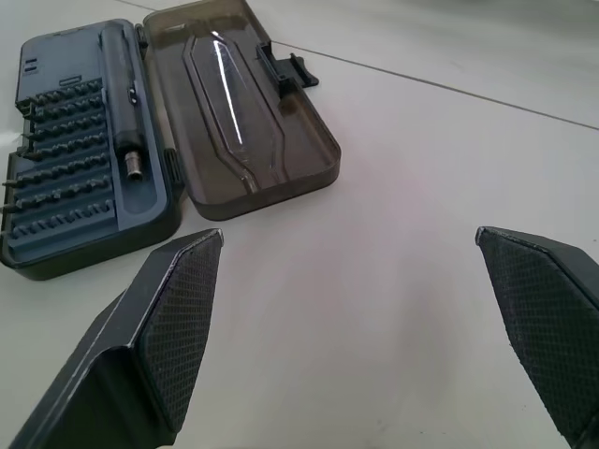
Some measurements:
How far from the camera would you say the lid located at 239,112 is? About 8.8 inches
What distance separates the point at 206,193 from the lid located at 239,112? About 2.5 inches
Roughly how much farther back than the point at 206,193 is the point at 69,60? About 2.6 inches
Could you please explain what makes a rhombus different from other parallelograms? A rhombus is a parallelogram whose four sides are all equal in length.
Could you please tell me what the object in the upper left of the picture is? It is an open screwdriver set with a handle and rows of small bits.
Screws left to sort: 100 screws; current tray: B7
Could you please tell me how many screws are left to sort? 100 screws
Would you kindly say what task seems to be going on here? The open gripper seems to be near a tool case on a table, perhaps about to handle it or something in it.
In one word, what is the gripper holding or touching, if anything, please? Nothing
